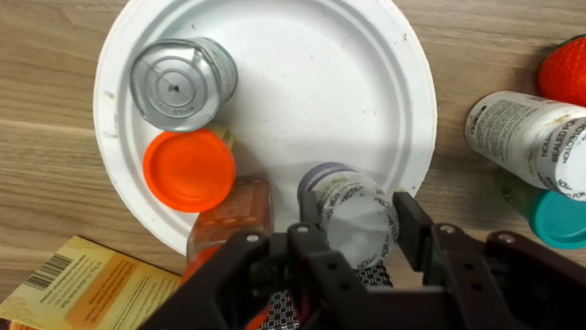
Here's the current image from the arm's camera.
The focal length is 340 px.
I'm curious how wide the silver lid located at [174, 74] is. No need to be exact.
4 cm
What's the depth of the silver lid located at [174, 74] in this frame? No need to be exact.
16 cm
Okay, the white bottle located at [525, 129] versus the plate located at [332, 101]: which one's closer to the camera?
the white bottle
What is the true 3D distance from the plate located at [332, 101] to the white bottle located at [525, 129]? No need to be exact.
11 cm
